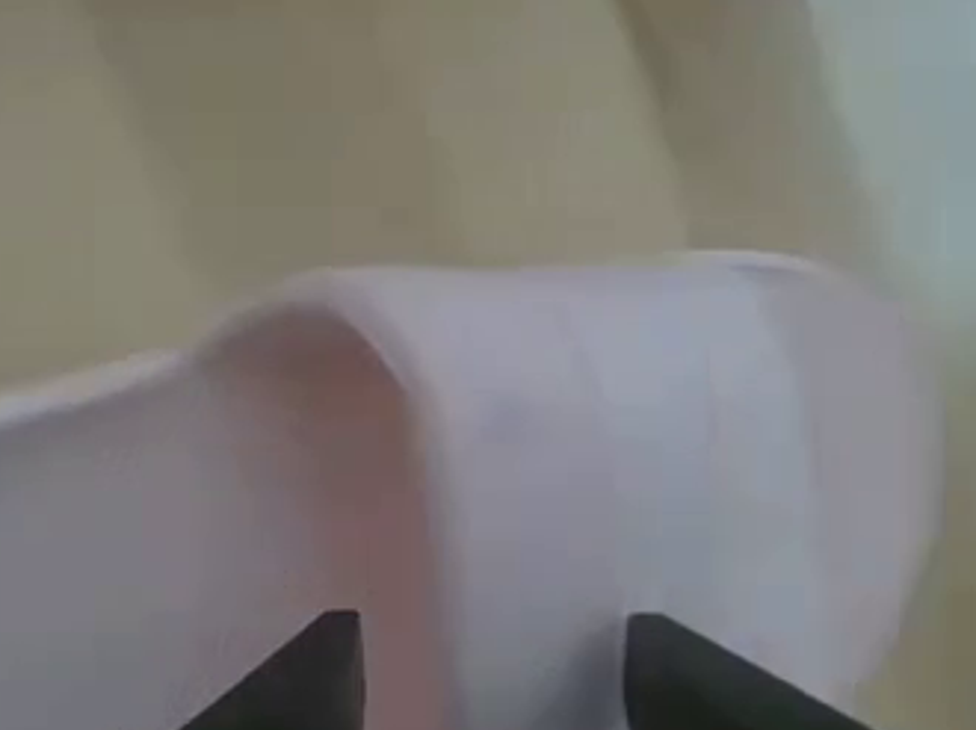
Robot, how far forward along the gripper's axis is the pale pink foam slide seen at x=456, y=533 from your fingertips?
The forward offset of the pale pink foam slide seen at x=456, y=533 from the gripper's fingertips along the approach axis is 1.3 cm.
